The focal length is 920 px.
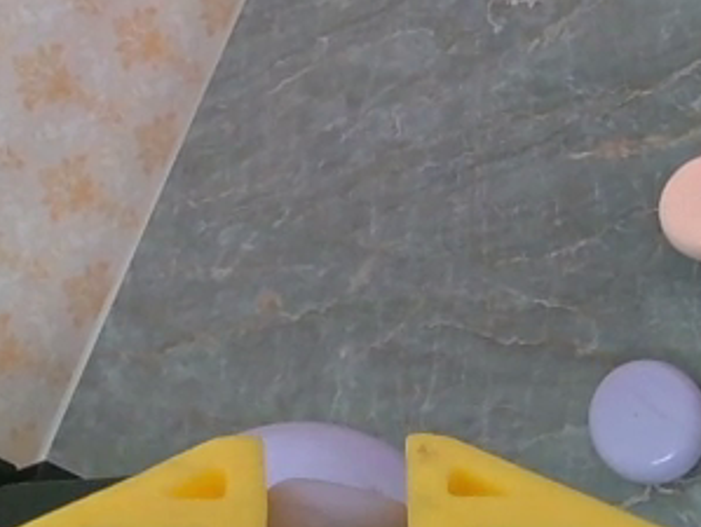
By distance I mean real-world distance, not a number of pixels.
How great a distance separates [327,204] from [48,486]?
1.444ft

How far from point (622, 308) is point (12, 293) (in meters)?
0.509

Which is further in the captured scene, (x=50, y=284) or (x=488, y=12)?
(x=50, y=284)

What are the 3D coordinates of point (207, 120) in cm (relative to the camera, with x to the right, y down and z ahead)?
(-11.4, -11.4, 72.1)

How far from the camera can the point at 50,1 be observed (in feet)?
2.374

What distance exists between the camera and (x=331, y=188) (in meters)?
0.590

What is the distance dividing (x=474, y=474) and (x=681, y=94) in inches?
15.81

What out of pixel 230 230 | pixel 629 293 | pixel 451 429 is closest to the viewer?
pixel 629 293

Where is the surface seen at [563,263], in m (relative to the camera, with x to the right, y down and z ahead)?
(0.105, -0.001, 0.456)

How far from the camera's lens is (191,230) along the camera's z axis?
678 millimetres

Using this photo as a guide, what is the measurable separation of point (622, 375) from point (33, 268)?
52.0 centimetres

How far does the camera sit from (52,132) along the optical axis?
0.745 metres

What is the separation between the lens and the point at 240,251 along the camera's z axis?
0.630 meters

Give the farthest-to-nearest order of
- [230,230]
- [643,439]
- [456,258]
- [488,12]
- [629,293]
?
[230,230] → [488,12] → [456,258] → [629,293] → [643,439]

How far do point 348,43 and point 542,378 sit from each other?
0.298 m

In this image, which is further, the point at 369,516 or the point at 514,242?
the point at 514,242

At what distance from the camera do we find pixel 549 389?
43.8 centimetres

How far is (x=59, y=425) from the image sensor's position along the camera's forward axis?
2.289 ft

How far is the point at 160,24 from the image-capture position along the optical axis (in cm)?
79.4

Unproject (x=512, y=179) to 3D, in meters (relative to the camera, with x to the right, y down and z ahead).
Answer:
(0.087, -0.046, 0.495)

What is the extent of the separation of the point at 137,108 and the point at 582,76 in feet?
1.440

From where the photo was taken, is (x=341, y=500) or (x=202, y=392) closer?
(x=341, y=500)

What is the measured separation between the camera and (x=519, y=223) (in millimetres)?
482
